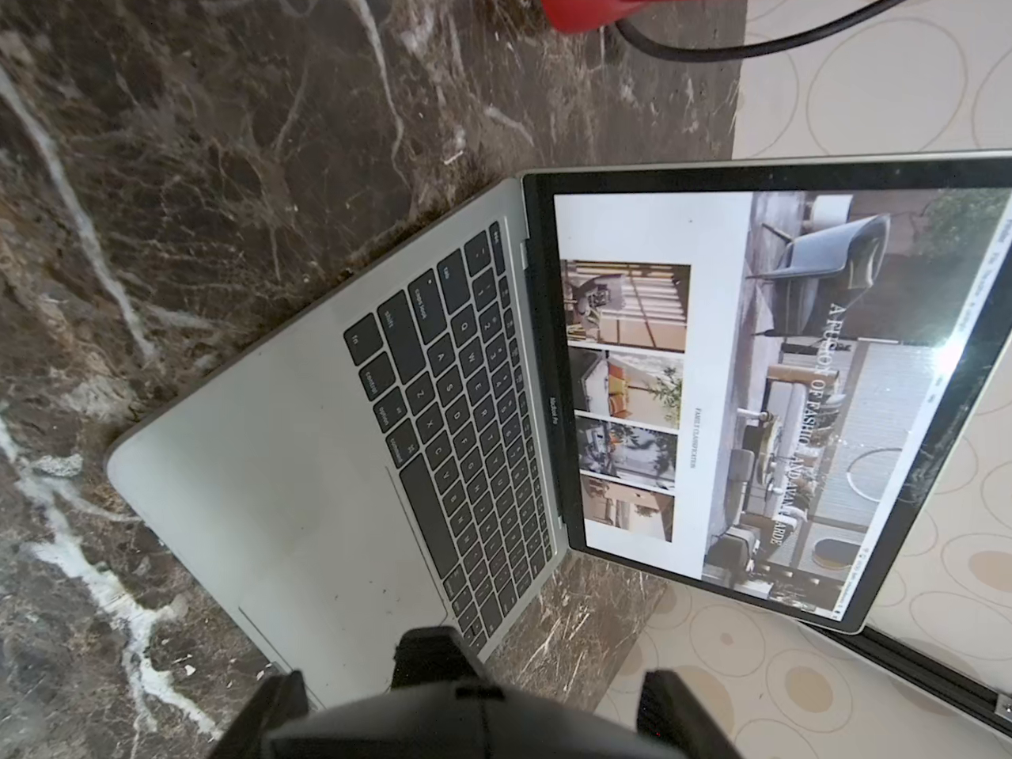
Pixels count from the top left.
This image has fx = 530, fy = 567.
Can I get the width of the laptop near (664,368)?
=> Best guess: 34.3 cm.
